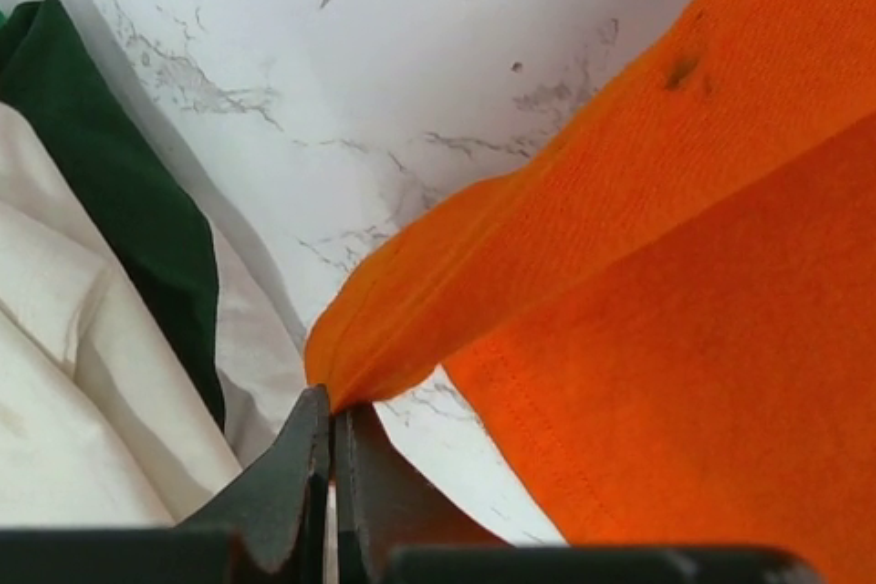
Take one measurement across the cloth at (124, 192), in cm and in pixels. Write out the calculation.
Physical span ≈ 12.9 cm
Endpoints: (8, 19), (214, 327)
Span in pixels = sqrt((214 - 8)^2 + (327 - 19)^2) = 371 px
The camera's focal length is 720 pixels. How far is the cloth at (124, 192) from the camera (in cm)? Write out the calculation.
Depth = focal length * physical span / span in pixels = 720 * 12.9 / 371 = 25.0 cm
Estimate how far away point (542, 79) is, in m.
0.199
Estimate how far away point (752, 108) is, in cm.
14.1
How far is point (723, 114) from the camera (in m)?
0.142
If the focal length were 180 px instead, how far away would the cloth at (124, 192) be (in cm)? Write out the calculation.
Depth = focal length * physical span / span in pixels = 180 * 12.9 / 371 = 6.3 cm
